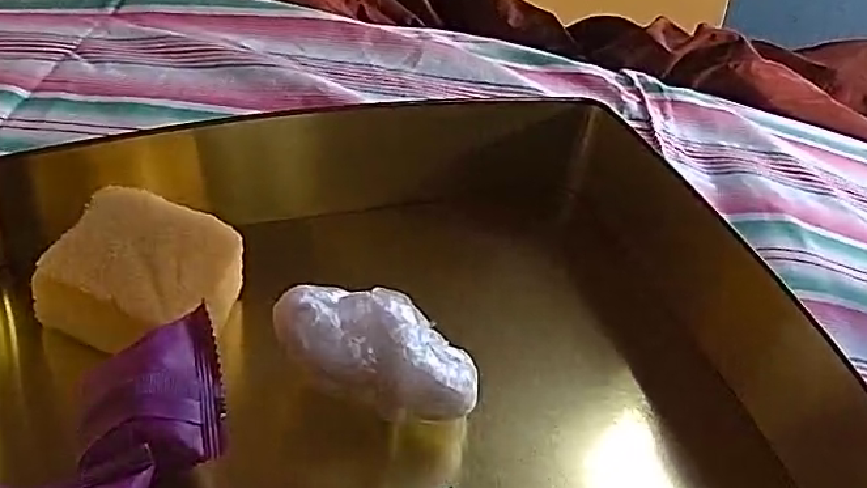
Question: If the robot turns its camera a little to the left, does the gold metal tray @ (798, 327) move toward the middle of the view?
Answer: no

Question: Which way should I slide the picture under the crop box to centre the gold metal tray @ (798, 327), right or left?
Answer: left

Question: If a robot told to pick up whichever of the white plastic wad @ (373, 347) or the yellow sponge @ (137, 262) is on the right grabbed the wrong one, which did it grab?
Answer: the yellow sponge

Question: If you number the objects in this photo along a horizontal line so that the yellow sponge @ (137, 262) gets a smaller number than the white plastic wad @ (373, 347), do you start counting from the left or right?
Answer: left

